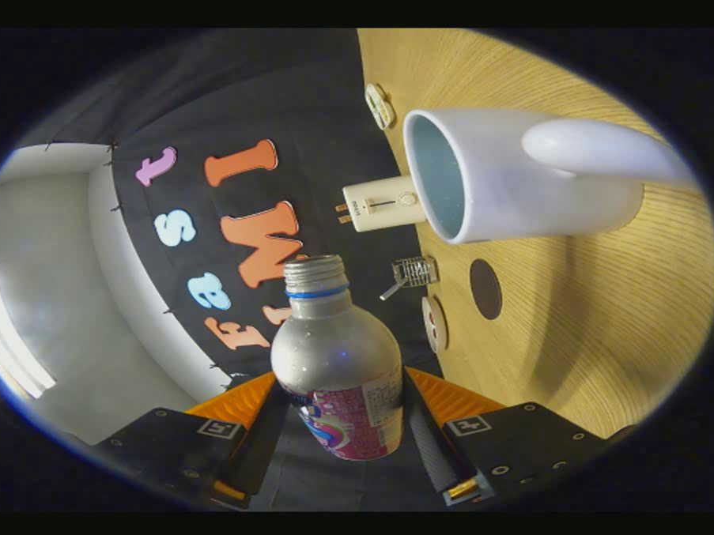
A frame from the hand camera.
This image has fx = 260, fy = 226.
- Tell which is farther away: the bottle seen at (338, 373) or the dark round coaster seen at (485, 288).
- The dark round coaster.
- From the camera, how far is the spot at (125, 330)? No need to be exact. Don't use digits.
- One hundred nineteen centimetres.
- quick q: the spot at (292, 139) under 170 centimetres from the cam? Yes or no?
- Yes.
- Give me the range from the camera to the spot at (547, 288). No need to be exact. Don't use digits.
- Twenty centimetres.
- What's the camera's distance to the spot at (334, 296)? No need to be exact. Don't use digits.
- Eleven centimetres.
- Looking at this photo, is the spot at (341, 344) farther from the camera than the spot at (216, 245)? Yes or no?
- No.
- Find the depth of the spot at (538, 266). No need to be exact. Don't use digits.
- Twenty-one centimetres.
